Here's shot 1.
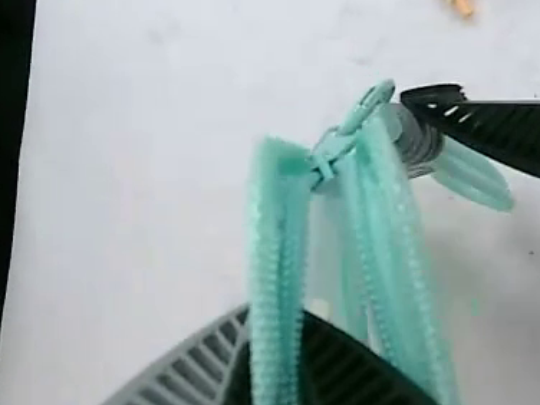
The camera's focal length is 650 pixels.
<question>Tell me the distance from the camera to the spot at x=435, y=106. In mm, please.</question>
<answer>I'd say 173 millimeters.</answer>
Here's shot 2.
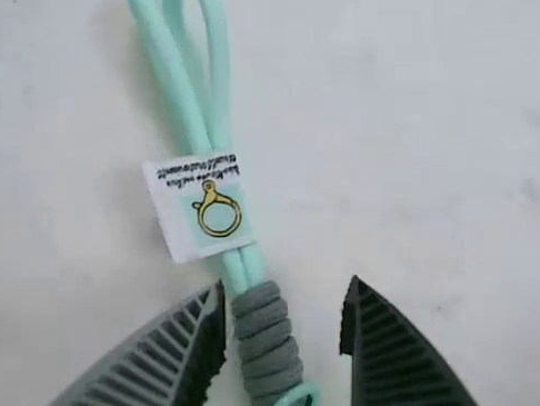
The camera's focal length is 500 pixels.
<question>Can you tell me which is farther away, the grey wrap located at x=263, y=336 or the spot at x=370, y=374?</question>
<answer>The grey wrap located at x=263, y=336 is further.</answer>
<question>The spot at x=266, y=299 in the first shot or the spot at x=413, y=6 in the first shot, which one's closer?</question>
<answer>Looks like the spot at x=266, y=299 in the first shot.</answer>
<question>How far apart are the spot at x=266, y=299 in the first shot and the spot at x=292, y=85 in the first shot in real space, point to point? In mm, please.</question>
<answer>They're about 268 millimeters apart.</answer>
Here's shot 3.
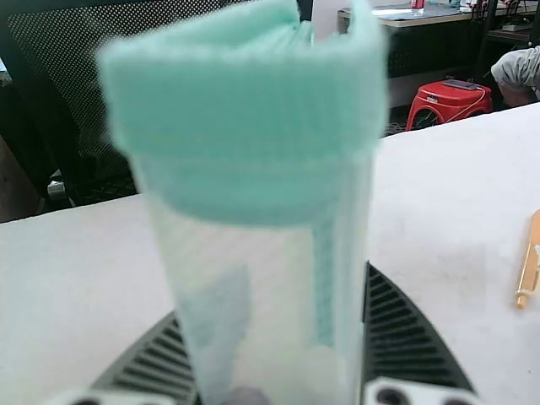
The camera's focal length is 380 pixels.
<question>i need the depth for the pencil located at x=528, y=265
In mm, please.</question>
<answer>About 278 millimeters from the camera.</answer>
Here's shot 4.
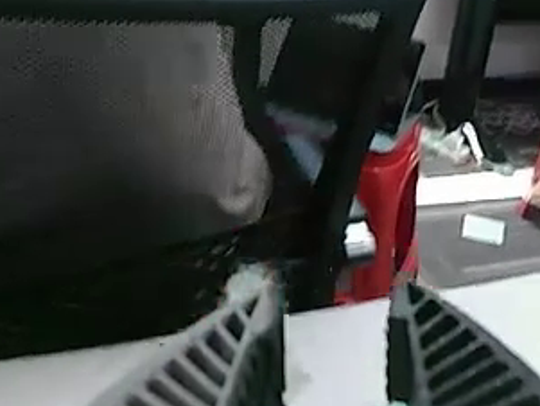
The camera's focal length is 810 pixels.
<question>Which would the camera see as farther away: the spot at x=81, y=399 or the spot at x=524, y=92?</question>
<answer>It's the spot at x=524, y=92.</answer>
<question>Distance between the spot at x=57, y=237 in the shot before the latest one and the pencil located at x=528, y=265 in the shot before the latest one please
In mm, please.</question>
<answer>roughly 446 millimeters</answer>
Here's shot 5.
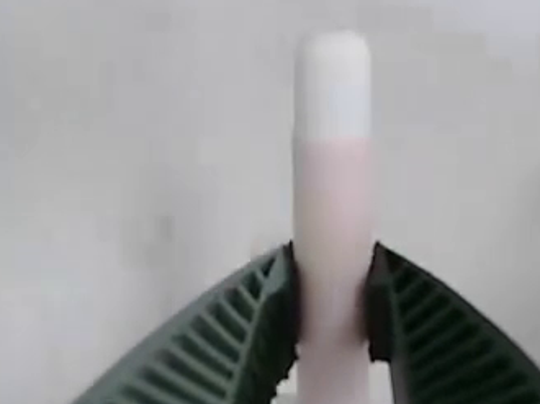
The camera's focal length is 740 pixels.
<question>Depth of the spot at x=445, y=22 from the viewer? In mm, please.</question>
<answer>Its depth is about 184 millimeters.</answer>
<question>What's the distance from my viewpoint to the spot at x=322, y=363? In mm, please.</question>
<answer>It's 134 millimeters away.</answer>
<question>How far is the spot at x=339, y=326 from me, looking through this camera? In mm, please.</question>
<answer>Depth: 131 millimeters.</answer>
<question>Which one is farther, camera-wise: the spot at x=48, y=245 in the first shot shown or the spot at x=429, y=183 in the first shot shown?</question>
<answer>My answer is the spot at x=48, y=245 in the first shot shown.</answer>
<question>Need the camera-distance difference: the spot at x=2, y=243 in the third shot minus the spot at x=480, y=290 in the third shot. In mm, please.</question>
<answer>156 millimeters farther.</answer>
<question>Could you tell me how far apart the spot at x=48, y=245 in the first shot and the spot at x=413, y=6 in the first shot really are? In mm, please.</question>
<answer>Approximately 304 millimeters.</answer>
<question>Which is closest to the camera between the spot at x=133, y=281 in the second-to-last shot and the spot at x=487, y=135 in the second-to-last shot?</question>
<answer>The spot at x=133, y=281 in the second-to-last shot is in front.</answer>
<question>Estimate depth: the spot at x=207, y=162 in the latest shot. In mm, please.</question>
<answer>Roughly 198 millimeters.</answer>
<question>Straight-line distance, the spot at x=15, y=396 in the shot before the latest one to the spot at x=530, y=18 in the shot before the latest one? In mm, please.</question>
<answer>Around 2242 millimeters.</answer>
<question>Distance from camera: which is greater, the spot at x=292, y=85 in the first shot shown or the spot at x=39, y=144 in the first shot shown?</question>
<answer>The spot at x=39, y=144 in the first shot shown is further away.</answer>
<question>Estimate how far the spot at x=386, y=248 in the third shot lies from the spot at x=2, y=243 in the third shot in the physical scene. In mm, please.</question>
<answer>Approximately 409 millimeters.</answer>
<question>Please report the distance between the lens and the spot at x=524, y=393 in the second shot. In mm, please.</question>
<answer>That's 152 millimeters.</answer>
